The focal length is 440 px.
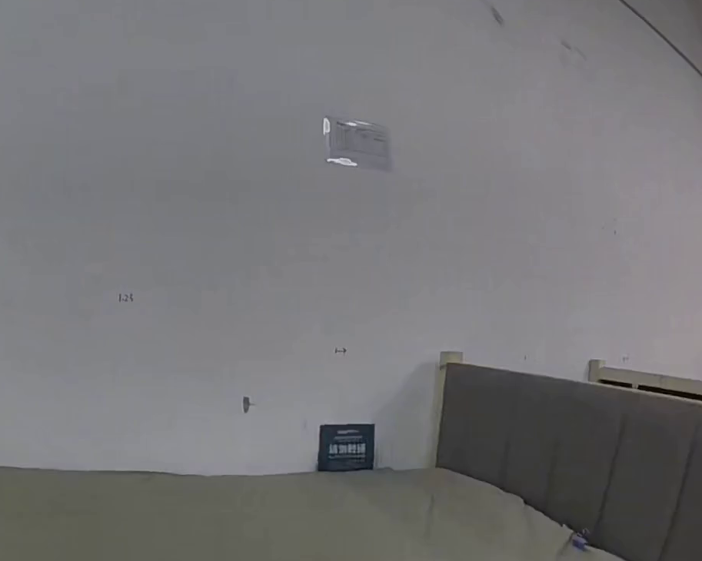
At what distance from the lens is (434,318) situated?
1.400 meters

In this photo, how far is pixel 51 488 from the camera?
72.8 centimetres

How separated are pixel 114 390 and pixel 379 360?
0.772 m

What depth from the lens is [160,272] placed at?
1.083m

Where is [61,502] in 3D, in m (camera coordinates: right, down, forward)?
(-0.577, 0.453, 0.668)

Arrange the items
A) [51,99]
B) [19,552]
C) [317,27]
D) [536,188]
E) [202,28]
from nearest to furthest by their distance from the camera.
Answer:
1. [19,552]
2. [51,99]
3. [202,28]
4. [317,27]
5. [536,188]

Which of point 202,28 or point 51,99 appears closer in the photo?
point 51,99

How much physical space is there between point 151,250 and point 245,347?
0.370 meters

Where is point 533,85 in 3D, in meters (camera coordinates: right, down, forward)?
(0.822, -0.831, 1.722)

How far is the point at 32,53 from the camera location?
999 mm

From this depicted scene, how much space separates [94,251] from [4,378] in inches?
17.10

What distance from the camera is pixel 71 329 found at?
0.967 meters

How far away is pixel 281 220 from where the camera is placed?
123.5cm

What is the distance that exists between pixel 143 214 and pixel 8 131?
501mm

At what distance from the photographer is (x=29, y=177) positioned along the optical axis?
0.965 meters

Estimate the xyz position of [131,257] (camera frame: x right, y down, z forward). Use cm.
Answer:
(-56.9, -7.7, 105.6)

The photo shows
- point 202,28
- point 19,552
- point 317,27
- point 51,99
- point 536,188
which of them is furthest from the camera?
point 536,188

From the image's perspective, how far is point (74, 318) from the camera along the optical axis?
97.4 cm

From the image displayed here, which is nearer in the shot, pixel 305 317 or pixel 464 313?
pixel 305 317

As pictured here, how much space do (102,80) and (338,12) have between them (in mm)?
831

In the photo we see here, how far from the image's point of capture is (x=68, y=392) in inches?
37.08

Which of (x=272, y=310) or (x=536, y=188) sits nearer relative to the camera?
(x=272, y=310)

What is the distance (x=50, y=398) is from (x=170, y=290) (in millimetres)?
447
